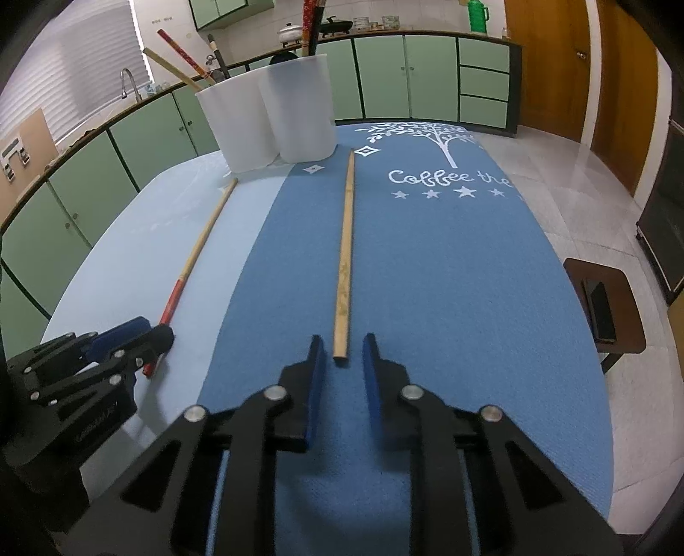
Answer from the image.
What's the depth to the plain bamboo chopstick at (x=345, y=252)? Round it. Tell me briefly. I'd say 17 centimeters.
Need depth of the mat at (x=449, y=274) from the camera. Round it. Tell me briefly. Maybe 15 centimeters.
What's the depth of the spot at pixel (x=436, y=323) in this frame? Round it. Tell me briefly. Looks like 13 centimeters.
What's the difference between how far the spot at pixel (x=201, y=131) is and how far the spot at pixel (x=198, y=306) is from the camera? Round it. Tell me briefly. By about 124 centimeters.
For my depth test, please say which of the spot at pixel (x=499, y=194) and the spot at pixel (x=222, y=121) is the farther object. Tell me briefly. The spot at pixel (x=222, y=121) is deeper.
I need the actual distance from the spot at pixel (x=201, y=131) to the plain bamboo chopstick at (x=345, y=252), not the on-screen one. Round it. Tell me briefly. I get 187 centimeters.
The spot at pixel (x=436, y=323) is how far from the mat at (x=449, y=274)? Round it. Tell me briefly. Around 4 centimeters, point to point.
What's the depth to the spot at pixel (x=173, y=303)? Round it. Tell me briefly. Roughly 17 centimeters.
